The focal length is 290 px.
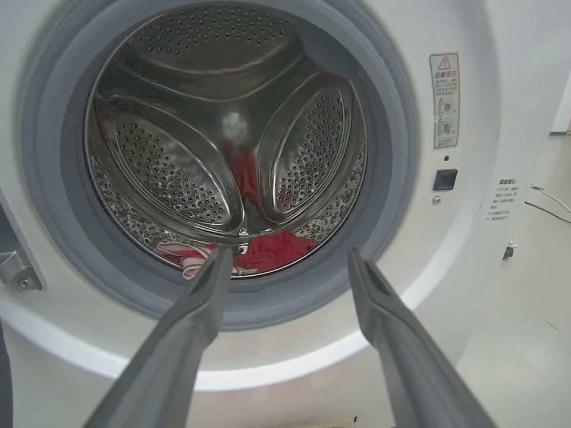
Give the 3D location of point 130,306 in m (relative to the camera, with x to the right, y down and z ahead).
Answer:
(-0.140, 0.084, 0.265)

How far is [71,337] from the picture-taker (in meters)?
0.267

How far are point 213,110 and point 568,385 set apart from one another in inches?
33.73

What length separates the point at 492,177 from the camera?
0.809 feet

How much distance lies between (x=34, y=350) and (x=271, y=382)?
8.96 inches

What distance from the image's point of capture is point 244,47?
0.439 m

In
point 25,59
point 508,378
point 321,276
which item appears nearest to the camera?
point 25,59

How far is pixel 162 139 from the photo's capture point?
0.530 meters

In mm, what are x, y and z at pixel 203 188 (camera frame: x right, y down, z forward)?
(-161, -49, 572)

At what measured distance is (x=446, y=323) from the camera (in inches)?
13.00

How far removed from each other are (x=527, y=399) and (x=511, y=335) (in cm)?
16.3

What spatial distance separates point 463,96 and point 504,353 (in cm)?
62.9

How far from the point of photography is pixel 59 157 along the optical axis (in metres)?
0.200

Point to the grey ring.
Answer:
(47,197)

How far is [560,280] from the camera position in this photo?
796 mm

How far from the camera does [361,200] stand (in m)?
0.287

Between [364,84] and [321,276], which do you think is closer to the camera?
[364,84]

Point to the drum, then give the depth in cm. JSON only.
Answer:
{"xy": [176, 148], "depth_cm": 53.8}

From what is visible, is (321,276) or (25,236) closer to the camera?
(25,236)
